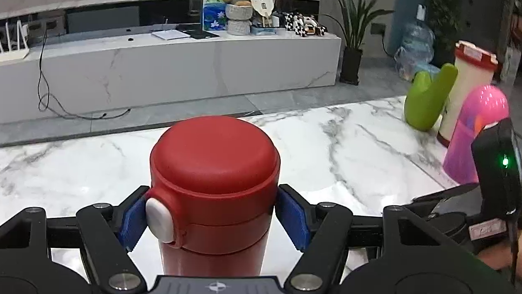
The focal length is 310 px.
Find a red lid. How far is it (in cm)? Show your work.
Position in the image: (218, 154)
Opposite edges: (150, 155), (278, 155)
Size in the image = 278 - 150 = 128 px
Physical size ≈ 5.4 cm
Distance from the camera = focal length × physical size / size in the image = 310 × 5.4 / 128 = 13.1 cm
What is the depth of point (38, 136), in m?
1.231
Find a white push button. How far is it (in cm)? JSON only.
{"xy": [158, 217], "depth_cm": 12.2}
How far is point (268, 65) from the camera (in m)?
1.629
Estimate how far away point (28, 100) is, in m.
1.287
